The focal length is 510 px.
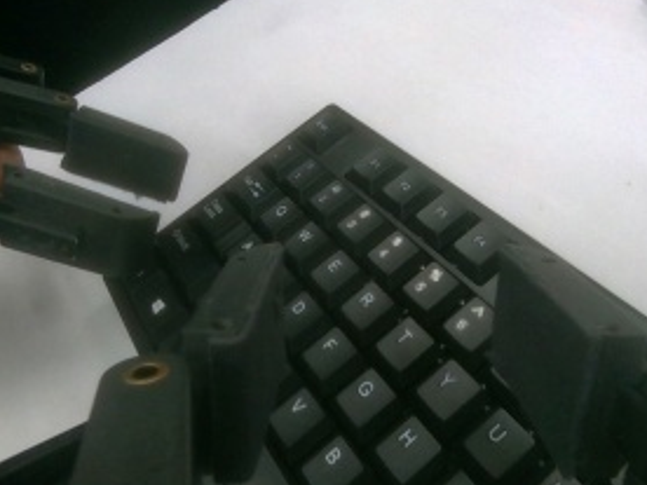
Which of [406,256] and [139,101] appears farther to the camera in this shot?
[139,101]

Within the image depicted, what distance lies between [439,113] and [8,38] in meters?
0.33

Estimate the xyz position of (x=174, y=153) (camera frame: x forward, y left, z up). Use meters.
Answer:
(0.191, 0.055, 0.033)

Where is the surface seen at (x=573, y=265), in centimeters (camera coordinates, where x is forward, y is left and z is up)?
(17.4, -8.7, -0.8)

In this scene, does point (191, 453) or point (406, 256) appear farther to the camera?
point (406, 256)

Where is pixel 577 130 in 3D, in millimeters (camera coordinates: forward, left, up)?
(209, -107, 47)

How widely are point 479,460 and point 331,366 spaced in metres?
0.05

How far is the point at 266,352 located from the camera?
0.265ft

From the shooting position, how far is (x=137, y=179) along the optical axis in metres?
0.20

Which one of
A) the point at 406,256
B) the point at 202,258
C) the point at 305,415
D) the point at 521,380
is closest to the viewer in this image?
the point at 521,380

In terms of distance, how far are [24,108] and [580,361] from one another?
0.621 ft

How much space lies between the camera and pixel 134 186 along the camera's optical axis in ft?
0.65

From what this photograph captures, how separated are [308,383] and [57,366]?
0.12m

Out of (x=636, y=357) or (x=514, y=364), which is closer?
(x=636, y=357)

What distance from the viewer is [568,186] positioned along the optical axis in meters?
0.19

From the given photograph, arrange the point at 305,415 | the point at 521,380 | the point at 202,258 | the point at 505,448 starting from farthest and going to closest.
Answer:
the point at 202,258, the point at 305,415, the point at 505,448, the point at 521,380

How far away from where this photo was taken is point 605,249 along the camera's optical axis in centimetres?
17.4

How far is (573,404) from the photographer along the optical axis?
0.235 ft

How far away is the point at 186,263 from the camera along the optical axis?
0.20 metres

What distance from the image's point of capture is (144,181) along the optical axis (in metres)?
0.20

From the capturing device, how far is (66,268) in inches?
9.85

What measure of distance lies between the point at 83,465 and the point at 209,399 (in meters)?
0.02

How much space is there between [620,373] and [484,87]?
7.88 inches
